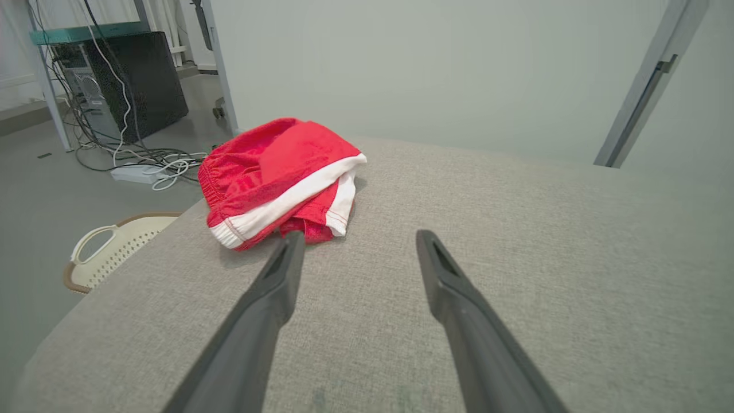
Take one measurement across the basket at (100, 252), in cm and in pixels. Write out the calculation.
Physical span ≈ 22.7 cm
Edges: (64, 283), (147, 213)
Span in pixels = √((147 − 64)² + (283 − 213)²) = 109 px
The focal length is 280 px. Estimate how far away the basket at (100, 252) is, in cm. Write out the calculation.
Depth = focal length × physical span / span in pixels = 280 × 22.7 / 109 = 58.3 cm
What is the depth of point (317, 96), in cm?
72.4
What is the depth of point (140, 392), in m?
0.160
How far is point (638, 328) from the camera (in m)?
0.177
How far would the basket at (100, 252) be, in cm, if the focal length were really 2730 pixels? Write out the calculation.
Depth = focal length × physical span / span in pixels = 2730 × 22.7 / 109 = 568.5 cm
